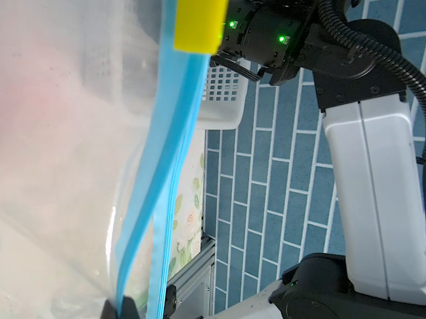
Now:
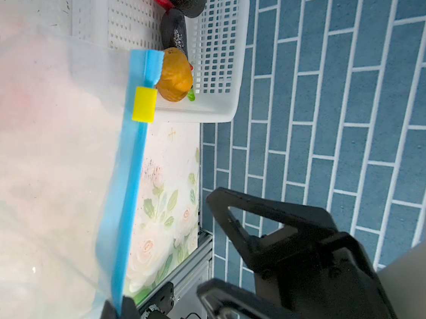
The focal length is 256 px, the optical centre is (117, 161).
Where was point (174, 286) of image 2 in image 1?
[177, 289]
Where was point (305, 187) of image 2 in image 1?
[308, 195]
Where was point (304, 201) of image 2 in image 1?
[307, 208]
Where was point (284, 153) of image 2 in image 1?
[288, 161]
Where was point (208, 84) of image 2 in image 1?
[214, 92]
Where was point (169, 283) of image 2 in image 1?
[172, 286]
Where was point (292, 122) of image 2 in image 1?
[296, 131]
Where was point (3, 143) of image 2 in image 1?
[19, 145]
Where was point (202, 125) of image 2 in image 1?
[208, 131]
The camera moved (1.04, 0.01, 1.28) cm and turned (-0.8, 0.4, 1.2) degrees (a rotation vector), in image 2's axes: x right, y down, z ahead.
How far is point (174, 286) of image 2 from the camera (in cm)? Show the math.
Same point in image 1: (177, 289)
Lens distortion: small, but non-square pixels can throw off triangulation
Estimated depth: about 63.2 cm
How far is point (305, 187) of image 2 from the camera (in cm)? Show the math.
Same point in image 1: (308, 195)
Lens distortion: small
Without the rotation = (308, 195) rotated by (0.8, -0.4, -1.2) degrees = (306, 187)
Disparity in x = 306 - 305 = 1 px, too small to triangulate
Estimated depth: about 55.7 cm
